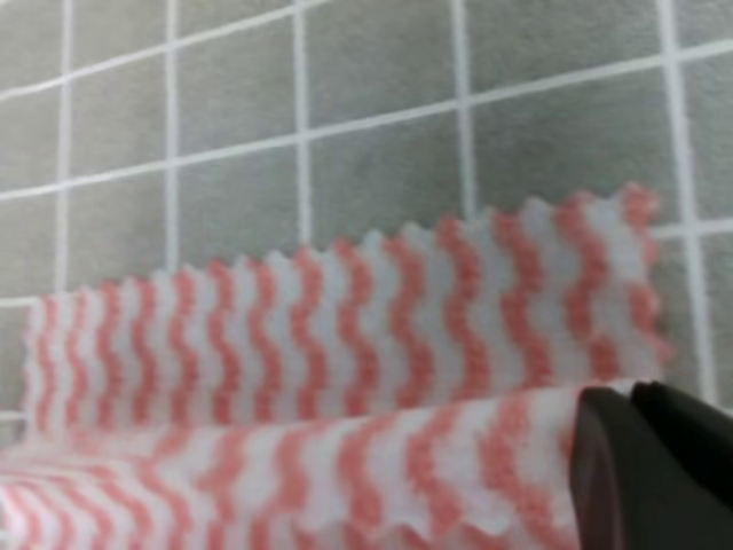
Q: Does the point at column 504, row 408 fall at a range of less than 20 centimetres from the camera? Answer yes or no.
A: yes
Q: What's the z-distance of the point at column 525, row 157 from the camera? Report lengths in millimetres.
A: 168
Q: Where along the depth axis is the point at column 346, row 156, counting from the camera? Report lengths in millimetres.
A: 190
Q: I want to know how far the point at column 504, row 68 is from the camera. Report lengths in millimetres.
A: 173
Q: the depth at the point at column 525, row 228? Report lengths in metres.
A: 0.165
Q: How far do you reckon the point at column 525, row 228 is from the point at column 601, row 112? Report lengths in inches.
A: 1.2
